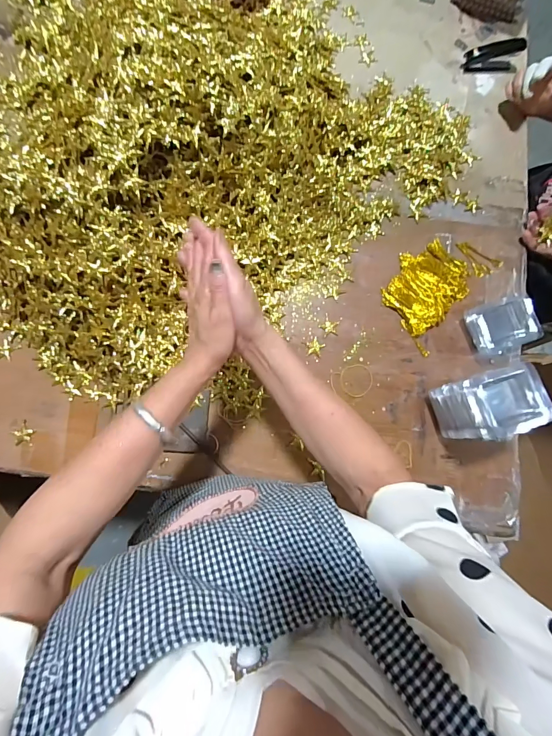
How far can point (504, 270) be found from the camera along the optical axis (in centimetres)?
63.1

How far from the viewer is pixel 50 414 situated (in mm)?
569

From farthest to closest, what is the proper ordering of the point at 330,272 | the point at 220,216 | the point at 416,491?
the point at 330,272, the point at 220,216, the point at 416,491

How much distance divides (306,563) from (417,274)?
52.1 centimetres

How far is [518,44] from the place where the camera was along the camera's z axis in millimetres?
609

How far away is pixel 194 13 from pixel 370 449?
65.9 cm

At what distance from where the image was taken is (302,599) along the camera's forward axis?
21.7 centimetres

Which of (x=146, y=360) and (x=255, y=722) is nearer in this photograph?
(x=255, y=722)

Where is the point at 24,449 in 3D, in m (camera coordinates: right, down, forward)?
(-0.393, 0.125, 0.562)

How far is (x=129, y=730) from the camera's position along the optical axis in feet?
0.552

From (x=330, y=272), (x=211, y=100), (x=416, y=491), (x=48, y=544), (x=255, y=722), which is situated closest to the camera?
(x=255, y=722)

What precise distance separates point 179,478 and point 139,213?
39.9 centimetres

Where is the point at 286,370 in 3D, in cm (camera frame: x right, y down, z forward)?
(1.1, 0.1, 38.3)

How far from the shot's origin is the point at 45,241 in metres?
0.455

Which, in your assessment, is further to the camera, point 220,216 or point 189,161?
point 220,216

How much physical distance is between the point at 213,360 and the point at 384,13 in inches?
32.09

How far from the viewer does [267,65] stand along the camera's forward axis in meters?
0.547

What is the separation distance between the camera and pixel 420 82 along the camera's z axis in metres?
0.654

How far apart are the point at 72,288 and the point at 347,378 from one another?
43.6 centimetres

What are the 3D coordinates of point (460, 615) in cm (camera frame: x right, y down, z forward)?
(10.2, 13.5, 20.7)

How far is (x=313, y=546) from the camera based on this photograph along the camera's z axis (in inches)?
9.73

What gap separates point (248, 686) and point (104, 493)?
0.618ft

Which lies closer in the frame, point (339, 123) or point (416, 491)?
point (416, 491)
